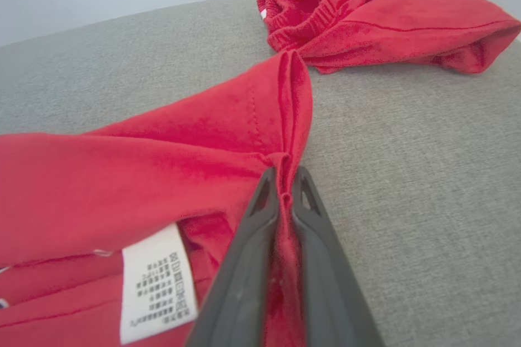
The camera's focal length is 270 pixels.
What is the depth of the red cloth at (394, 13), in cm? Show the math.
True size ≈ 17.2 cm
Edges: (266, 14), (506, 13)
Apparent size = √((506 − 266)² + (14 − 13)²) = 240 px
Depth = focal length × true size / apparent size = 270 × 17.2 / 240 = 19.4 cm
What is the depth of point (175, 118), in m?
0.140
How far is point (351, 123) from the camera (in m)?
0.172
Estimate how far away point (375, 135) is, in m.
0.166
